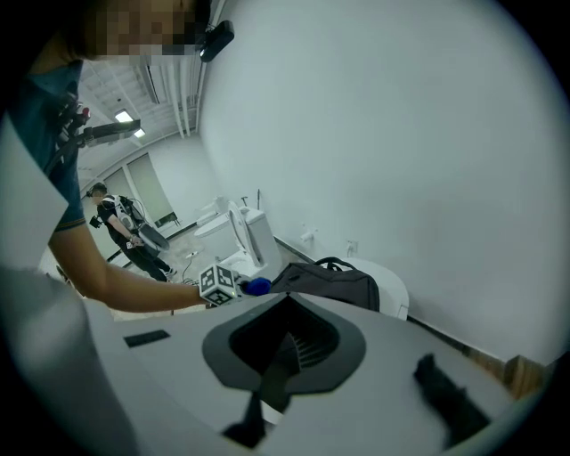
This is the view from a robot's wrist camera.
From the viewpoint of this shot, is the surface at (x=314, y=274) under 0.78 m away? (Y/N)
Y
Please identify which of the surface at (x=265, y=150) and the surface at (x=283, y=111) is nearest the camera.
The surface at (x=283, y=111)
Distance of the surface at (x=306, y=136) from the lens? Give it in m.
0.649 m
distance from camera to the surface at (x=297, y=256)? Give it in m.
1.448 m
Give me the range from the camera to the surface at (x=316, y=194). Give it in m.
0.811 m
